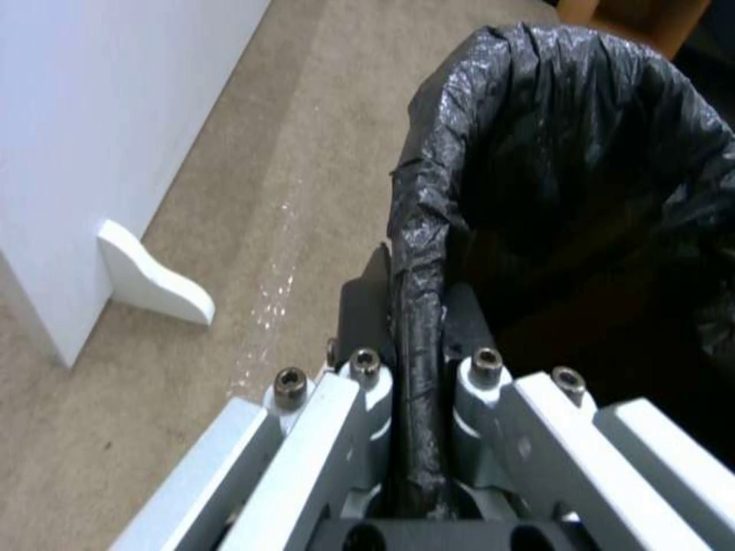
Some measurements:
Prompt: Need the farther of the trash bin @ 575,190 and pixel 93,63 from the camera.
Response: pixel 93,63

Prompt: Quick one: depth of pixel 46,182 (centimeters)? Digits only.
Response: 36.5

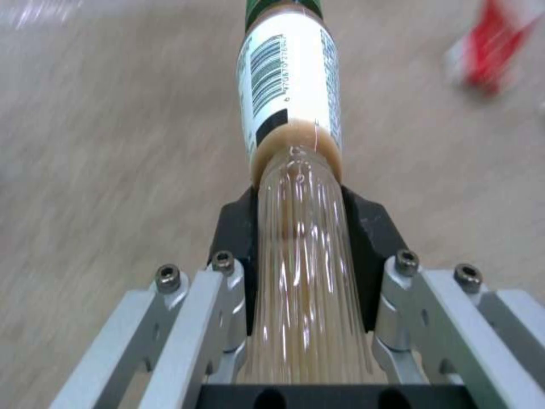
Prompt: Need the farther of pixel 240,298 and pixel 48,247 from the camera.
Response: pixel 48,247

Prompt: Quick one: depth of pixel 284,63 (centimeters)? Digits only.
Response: 13.5

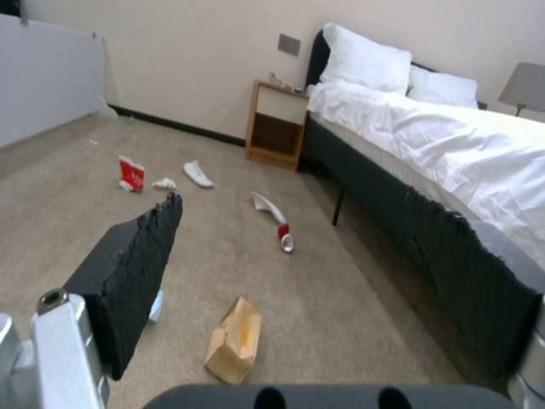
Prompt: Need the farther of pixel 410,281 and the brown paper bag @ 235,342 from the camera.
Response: pixel 410,281

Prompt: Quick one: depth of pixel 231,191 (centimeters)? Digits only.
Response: 150.2

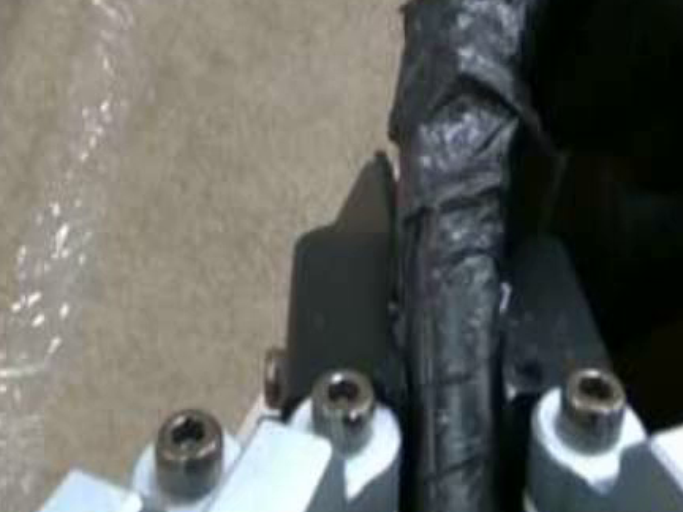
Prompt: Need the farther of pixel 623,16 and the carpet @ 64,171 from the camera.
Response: carpet @ 64,171

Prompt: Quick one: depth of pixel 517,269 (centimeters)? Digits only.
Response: 10.9

